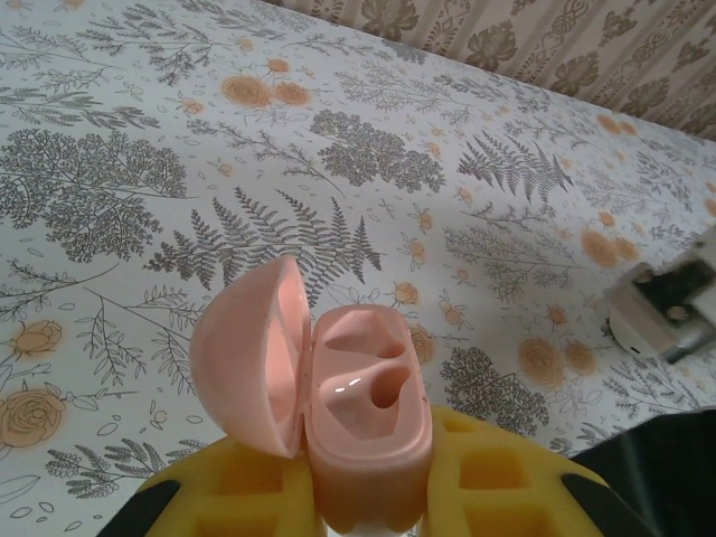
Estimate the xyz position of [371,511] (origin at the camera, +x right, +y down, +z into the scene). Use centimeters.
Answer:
(0.2, 3.7, 6.6)

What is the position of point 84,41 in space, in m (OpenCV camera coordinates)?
(-0.218, -0.179, 0.339)

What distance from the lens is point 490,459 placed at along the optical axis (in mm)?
70

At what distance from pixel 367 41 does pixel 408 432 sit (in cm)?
51.0

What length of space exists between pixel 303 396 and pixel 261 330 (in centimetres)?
1.6

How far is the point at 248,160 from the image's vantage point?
1.095 feet

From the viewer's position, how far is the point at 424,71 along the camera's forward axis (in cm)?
50.0

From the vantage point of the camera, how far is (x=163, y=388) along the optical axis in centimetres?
22.9

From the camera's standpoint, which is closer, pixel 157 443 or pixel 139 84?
pixel 157 443

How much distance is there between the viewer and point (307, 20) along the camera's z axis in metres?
0.468

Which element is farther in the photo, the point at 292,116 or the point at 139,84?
the point at 292,116

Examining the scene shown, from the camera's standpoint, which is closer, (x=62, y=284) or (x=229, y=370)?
(x=229, y=370)

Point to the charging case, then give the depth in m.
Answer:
(365, 408), 0.074 m

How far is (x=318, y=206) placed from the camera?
33.4 cm

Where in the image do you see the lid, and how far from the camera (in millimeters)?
(248, 357), 62 millimeters

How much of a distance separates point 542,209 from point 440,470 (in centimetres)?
41.8

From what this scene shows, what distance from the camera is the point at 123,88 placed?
0.327 metres

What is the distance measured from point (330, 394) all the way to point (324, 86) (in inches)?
15.62

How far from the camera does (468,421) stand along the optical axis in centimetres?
8.0
